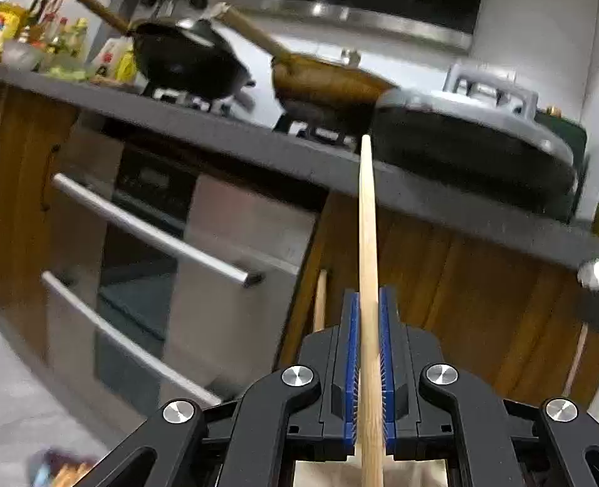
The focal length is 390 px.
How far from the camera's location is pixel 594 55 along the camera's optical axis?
72.9 cm

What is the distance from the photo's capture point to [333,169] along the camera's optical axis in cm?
45.7

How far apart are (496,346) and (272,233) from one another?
0.330 metres

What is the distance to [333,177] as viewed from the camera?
0.458 metres

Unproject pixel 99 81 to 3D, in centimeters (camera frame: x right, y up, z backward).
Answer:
(-75.5, 55.4, -118.4)

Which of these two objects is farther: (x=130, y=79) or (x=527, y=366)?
(x=130, y=79)

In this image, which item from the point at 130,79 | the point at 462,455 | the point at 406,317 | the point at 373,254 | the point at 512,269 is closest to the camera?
the point at 462,455

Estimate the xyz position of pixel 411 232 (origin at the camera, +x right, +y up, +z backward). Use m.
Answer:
(0.136, 0.012, -0.456)

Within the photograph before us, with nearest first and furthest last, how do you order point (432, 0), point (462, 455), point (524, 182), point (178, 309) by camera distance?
1. point (462, 455)
2. point (524, 182)
3. point (178, 309)
4. point (432, 0)

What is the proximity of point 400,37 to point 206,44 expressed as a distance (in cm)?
54.6

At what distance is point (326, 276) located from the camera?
50.1 centimetres

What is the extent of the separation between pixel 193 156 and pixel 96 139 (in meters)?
0.228

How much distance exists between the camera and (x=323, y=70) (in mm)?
663

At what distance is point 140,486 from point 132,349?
61.6 cm

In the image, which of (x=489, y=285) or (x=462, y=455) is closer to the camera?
(x=462, y=455)

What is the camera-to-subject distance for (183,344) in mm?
609

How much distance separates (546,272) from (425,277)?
6.00 inches

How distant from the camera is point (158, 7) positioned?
1241 mm

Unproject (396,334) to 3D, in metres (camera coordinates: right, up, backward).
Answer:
(0.024, -0.023, -0.094)

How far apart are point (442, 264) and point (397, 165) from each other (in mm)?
133

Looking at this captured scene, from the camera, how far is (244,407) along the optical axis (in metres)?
0.074

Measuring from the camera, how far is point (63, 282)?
734 millimetres
